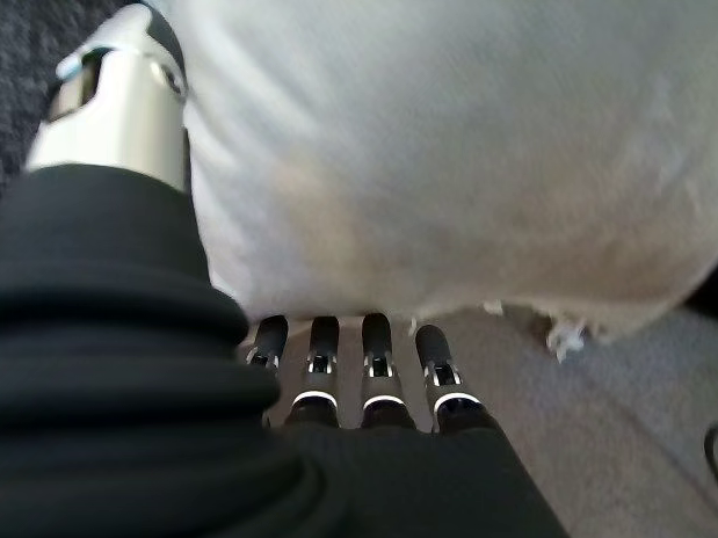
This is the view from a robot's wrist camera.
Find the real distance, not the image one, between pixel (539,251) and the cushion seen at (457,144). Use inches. 3.4in
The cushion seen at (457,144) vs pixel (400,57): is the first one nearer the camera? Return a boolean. false
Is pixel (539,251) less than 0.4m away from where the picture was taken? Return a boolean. true
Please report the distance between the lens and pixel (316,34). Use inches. 4.6in
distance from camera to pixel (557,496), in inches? 15.0in
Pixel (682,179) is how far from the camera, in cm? 18.1cm
